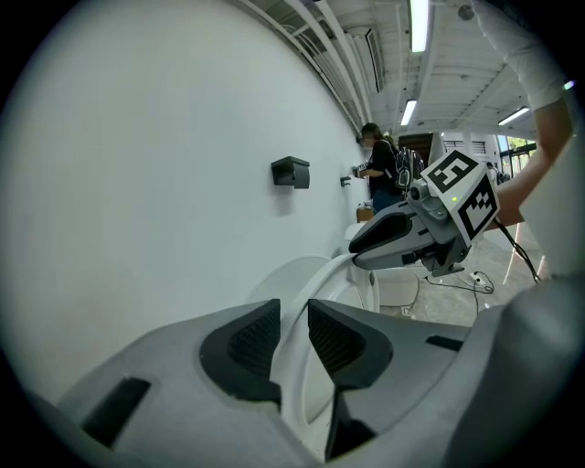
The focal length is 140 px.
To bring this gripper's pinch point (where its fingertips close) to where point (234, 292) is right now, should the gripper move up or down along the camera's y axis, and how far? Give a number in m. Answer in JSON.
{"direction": "down", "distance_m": 0.147}

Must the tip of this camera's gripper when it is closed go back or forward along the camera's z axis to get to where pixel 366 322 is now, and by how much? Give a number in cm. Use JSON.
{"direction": "back", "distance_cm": 4.4}

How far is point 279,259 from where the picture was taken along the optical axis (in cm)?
61.3

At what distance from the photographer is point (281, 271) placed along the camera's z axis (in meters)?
0.190

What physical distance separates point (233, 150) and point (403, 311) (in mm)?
1336

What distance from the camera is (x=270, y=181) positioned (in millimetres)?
568

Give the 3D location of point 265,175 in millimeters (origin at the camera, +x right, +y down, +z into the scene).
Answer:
(-104, -240, 548)

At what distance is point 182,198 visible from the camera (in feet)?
1.002

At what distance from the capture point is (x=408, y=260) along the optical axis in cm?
12.2

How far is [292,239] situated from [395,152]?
134.6 cm

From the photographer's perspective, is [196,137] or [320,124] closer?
[196,137]

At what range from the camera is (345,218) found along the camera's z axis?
1.560 meters

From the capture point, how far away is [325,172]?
1080mm

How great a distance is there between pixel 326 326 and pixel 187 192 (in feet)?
1.378

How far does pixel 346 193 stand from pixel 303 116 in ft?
3.541

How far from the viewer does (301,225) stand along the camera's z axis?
764 millimetres

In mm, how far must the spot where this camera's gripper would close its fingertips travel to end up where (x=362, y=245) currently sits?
138

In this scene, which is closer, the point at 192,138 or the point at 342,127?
the point at 192,138

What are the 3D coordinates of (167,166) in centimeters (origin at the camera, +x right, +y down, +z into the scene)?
(-31.6, -16.9, 26.6)

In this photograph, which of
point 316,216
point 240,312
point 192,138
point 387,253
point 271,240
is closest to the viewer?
point 240,312

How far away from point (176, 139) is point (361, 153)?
14.348ft

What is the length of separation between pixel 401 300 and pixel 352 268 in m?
1.164

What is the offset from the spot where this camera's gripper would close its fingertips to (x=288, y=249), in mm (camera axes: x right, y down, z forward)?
(-19, 32, 559)

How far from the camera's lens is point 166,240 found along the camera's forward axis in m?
0.276

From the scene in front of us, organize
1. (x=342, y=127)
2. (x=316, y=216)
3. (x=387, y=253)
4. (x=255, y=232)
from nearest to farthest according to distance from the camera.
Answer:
(x=387, y=253)
(x=255, y=232)
(x=316, y=216)
(x=342, y=127)

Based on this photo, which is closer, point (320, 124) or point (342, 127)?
point (320, 124)

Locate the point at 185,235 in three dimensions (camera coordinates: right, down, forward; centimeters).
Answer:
(-27.8, 0.8, 31.4)
